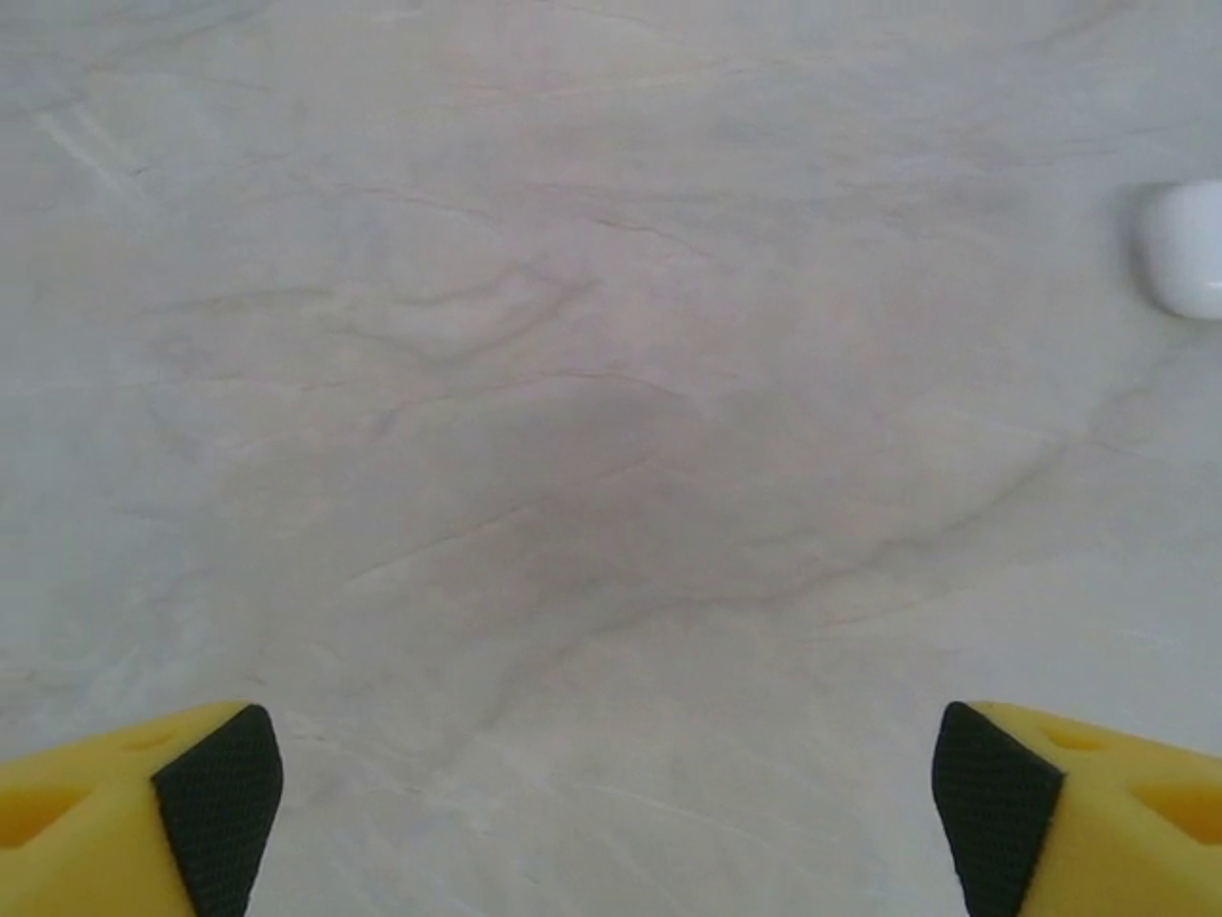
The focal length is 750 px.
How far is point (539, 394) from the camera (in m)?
0.25
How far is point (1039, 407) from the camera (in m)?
0.22
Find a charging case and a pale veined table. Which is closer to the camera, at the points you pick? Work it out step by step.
Charging case: pixel (1188, 247), depth ~ 21.4 cm
Pale veined table: pixel (575, 423), depth ~ 24.1 cm
Compare the depths: 21.4 < 24.1
Closer: charging case
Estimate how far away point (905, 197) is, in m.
0.26
